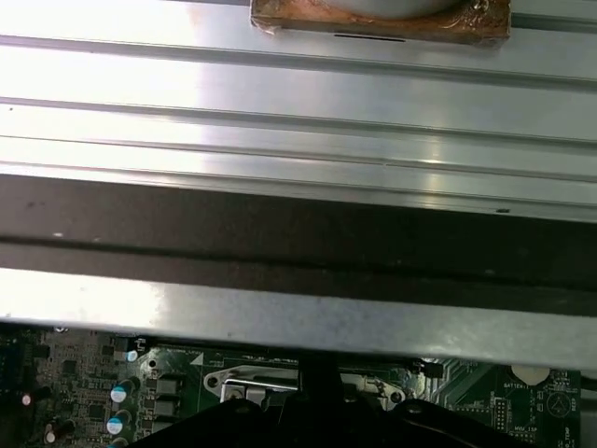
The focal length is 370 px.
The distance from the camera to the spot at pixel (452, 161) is 23.1 centimeters.
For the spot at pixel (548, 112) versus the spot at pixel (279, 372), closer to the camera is the spot at pixel (279, 372).
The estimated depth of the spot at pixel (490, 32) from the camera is 22.1 centimeters.
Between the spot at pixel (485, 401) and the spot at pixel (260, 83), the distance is 21.9 centimeters.
